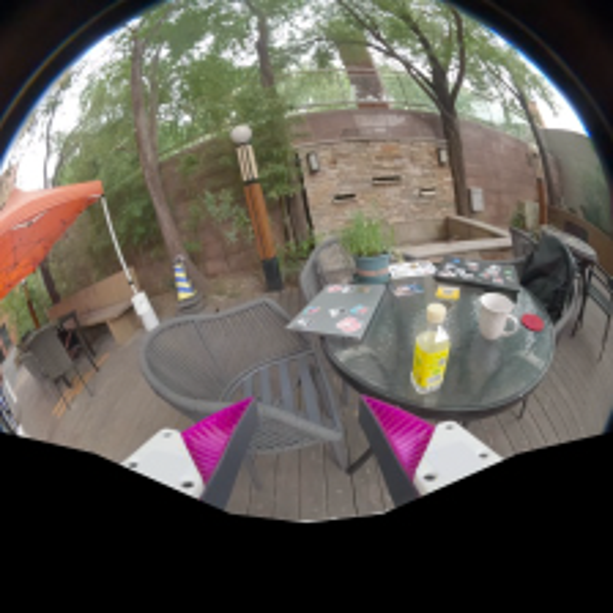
For this image, determine the depth of the white cup at x=496, y=316.
=> 405 mm.
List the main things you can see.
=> Table, chairs, bottle, mug, laptops, potted plant, orange umbrella, lamp post, trees, wall
What's the front-to-back distance from the spot at pixel x=321, y=318 to the spot at pixel x=359, y=239, relative to the camera?
=> 113 mm.
By what amount is the brick wall at x=384, y=179 deeper than the yellow bottle at x=431, y=351?
=> 2688 mm.
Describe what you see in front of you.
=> An outdoor wooden patio with a round glass-topped table holding a bottle, a mug, a potted plant and sticker-covered laptops, surrounded by woven chairs, trees and a stone wall.
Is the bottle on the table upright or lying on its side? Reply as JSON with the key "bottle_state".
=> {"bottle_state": "upright"}
